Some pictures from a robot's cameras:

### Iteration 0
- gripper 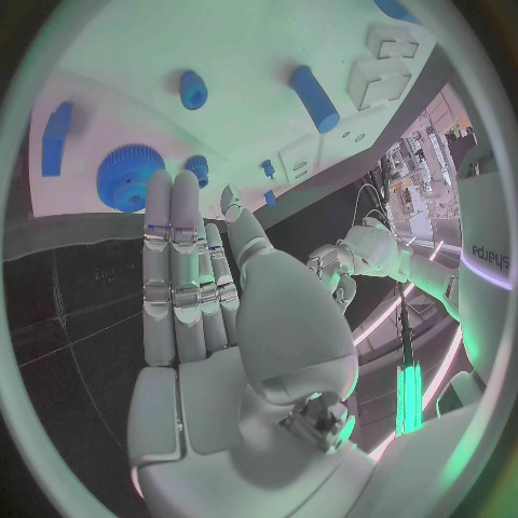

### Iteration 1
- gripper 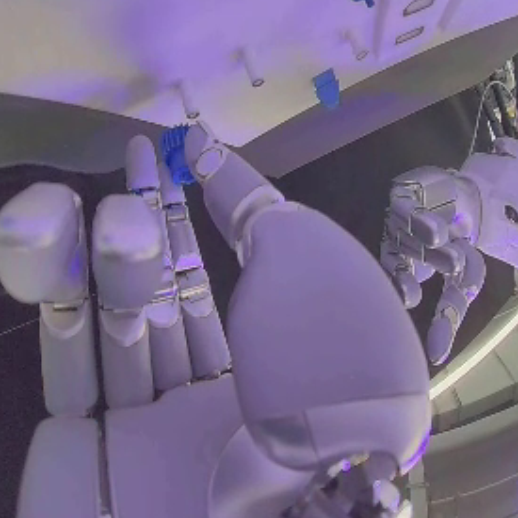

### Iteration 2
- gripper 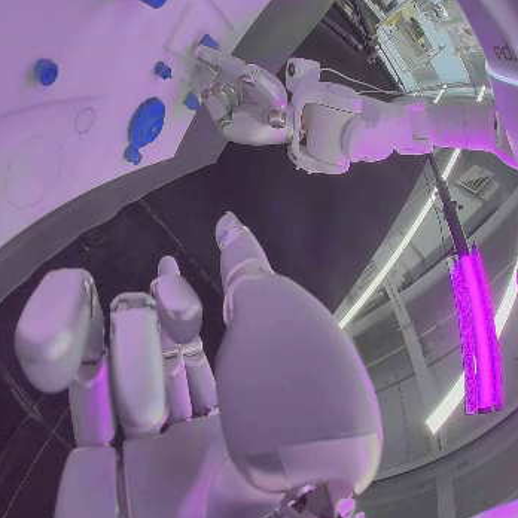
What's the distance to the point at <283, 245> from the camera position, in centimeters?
113.1 centimeters

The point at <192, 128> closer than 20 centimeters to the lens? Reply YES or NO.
NO

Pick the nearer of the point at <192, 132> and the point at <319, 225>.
The point at <192, 132>

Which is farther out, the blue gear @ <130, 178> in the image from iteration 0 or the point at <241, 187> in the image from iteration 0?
The point at <241, 187> in the image from iteration 0

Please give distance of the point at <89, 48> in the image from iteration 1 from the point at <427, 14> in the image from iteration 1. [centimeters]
21.5 centimeters

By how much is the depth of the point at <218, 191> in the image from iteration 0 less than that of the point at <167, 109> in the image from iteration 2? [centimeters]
5.8 centimeters

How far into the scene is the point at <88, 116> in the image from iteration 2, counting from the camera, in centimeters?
13.6 centimeters

